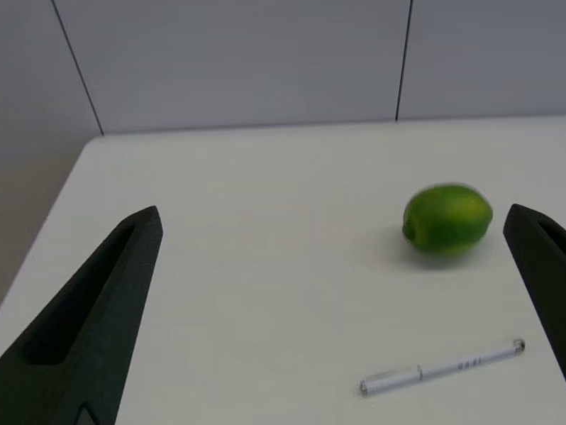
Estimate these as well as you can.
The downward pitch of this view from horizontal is 42°.
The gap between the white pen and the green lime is 9cm.
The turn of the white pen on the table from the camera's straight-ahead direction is 80°.
